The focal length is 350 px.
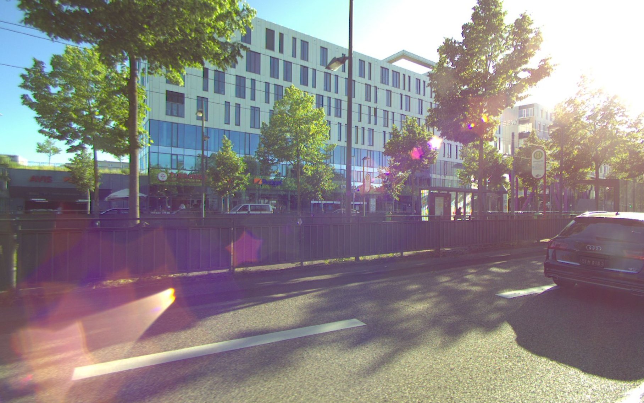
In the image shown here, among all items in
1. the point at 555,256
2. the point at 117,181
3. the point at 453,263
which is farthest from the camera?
the point at 117,181

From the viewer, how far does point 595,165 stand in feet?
56.0

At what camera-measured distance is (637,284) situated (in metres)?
4.58

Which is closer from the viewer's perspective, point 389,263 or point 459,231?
point 389,263

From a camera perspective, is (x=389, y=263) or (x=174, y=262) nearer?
(x=174, y=262)

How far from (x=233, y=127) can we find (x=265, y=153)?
26284mm

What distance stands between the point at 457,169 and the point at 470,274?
27.2m

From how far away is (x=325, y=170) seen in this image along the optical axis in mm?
35723

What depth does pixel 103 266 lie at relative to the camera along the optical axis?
5.04 m

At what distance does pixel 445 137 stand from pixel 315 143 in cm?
1008

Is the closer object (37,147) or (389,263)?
(389,263)

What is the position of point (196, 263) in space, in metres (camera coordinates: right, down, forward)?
(-2.06, 0.98, 5.76)

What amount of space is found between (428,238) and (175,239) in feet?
20.6

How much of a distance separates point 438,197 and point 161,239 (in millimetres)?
26287

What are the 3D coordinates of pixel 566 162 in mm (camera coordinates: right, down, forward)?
(12280, -1886, 17419)

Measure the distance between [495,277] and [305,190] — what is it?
28.8 meters

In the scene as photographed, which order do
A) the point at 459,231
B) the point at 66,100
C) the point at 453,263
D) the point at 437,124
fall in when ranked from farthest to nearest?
the point at 66,100 > the point at 437,124 > the point at 459,231 > the point at 453,263

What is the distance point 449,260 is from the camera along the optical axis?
8513 mm

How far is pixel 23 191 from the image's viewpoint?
43.5 metres

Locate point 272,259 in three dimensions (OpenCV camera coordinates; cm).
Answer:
(-92, 105, 658)

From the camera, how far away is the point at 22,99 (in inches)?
538

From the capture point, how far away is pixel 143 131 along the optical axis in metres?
6.10

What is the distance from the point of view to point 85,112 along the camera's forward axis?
1409cm
